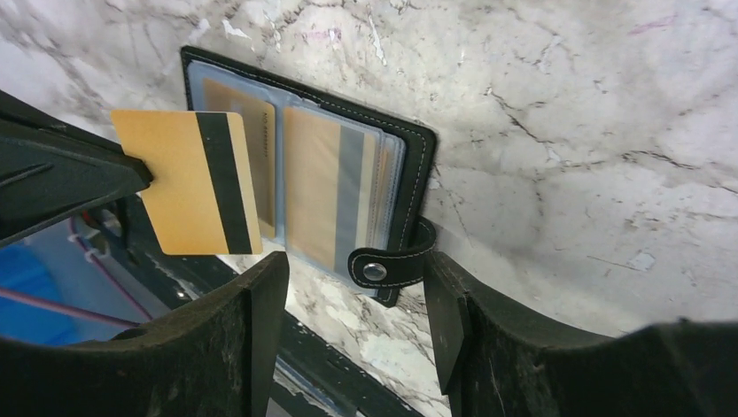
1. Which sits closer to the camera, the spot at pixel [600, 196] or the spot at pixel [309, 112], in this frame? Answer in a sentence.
The closer one is the spot at pixel [600, 196].
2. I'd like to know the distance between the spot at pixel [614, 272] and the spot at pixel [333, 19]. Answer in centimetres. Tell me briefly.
~15.0 cm
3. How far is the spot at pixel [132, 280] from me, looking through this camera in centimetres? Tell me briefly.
Approximately 43.0 cm.
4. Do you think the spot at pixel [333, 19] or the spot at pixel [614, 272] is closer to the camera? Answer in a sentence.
That would be the spot at pixel [614, 272].
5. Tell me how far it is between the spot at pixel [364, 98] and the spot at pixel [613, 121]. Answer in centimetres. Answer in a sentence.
It comes to 9.6 cm.
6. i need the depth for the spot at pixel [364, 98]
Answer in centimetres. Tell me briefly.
Approximately 17.0 cm.
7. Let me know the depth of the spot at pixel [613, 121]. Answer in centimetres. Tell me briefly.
About 12.2 cm from the camera.
